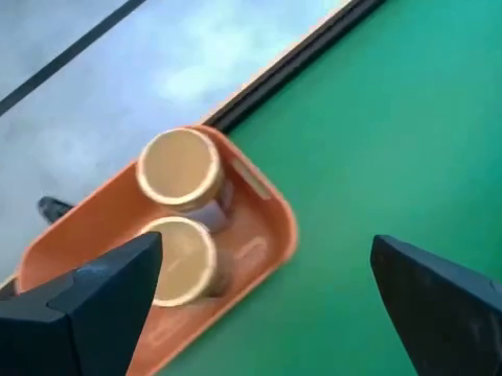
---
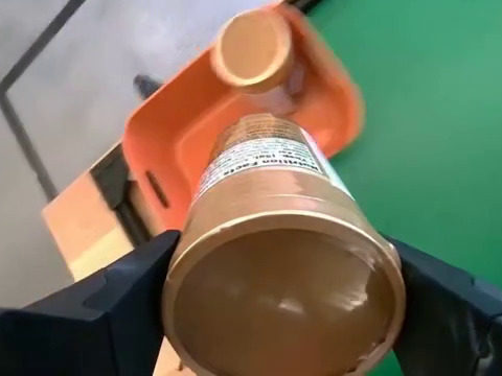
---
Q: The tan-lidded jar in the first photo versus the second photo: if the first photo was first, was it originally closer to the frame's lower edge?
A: yes
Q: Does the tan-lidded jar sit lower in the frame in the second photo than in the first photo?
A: no
